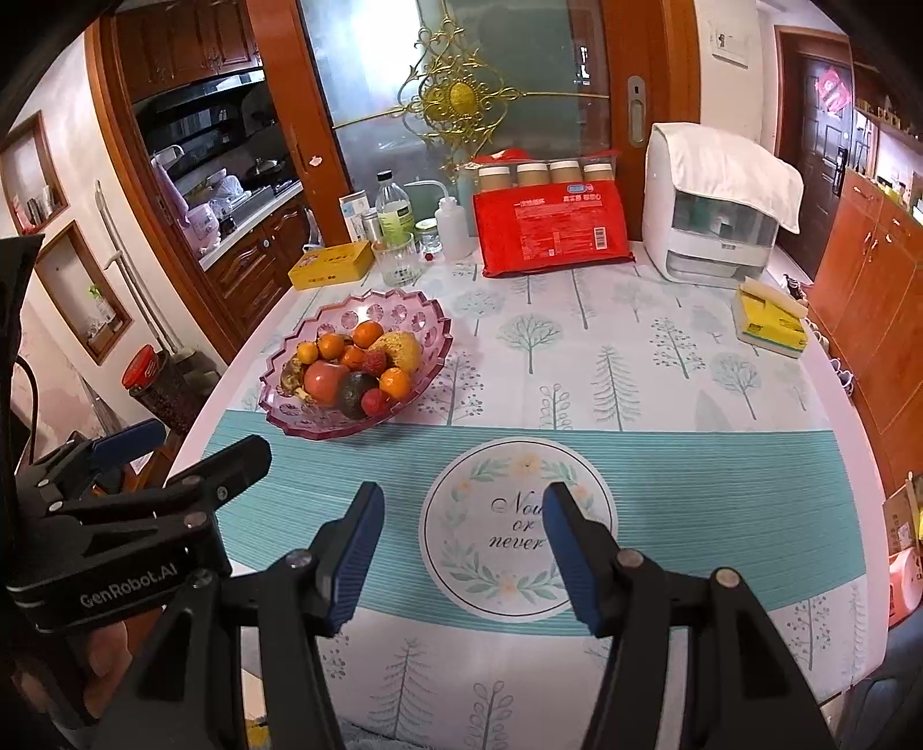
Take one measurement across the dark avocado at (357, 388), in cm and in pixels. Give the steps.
True span ≈ 5.7 cm
Edge pixels: (346, 416), (364, 372)
Span in the image = sqrt((364 - 346)^2 + (416 - 372)^2) = 48 px
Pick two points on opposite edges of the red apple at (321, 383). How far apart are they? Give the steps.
True span ≈ 5.3 cm
Edge pixels: (314, 399), (331, 362)
Span in the image = sqrt((331 - 314)^2 + (399 - 362)^2) = 41 px
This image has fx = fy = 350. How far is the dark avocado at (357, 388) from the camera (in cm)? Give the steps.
Distance = focal length * true span / span in the image = 350 * 5.7 / 48 = 41.6 cm
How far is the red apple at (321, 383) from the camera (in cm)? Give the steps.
Distance = focal length * true span / span in the image = 350 * 5.3 / 41 = 45.2 cm
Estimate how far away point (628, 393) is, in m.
0.42
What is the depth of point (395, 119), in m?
0.59
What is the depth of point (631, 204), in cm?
60.8
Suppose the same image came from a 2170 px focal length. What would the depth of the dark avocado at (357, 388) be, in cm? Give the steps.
Distance = focal length * true span / span in the image = 2170 * 5.7 / 48 = 257.7 cm
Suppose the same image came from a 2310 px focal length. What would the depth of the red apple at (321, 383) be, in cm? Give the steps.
Distance = focal length * true span / span in the image = 2310 * 5.3 / 41 = 298.6 cm
